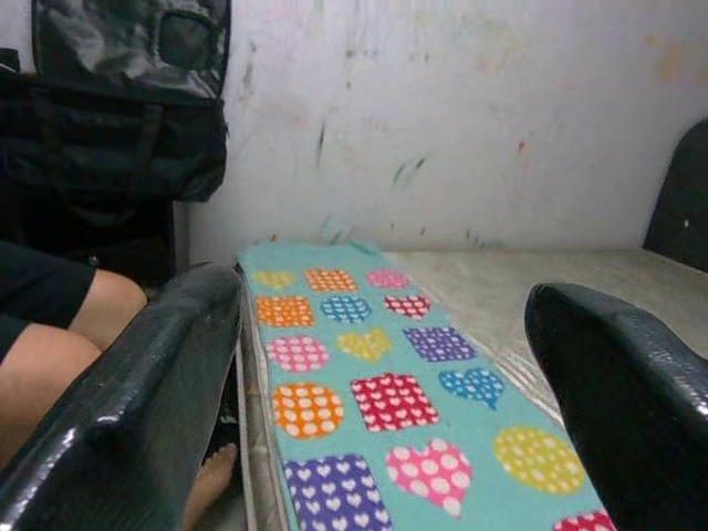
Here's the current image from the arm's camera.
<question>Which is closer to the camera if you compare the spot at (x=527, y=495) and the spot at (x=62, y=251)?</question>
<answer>The spot at (x=527, y=495).</answer>
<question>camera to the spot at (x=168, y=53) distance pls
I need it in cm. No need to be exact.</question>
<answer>Roughly 115 cm.</answer>
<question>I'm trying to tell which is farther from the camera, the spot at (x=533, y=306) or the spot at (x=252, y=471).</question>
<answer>The spot at (x=252, y=471).</answer>
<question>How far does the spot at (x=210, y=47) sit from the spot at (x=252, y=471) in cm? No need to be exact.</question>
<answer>Roughly 103 cm.</answer>
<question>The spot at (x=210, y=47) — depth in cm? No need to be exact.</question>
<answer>Roughly 117 cm.</answer>
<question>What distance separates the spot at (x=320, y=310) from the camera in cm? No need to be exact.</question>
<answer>Roughly 103 cm.</answer>
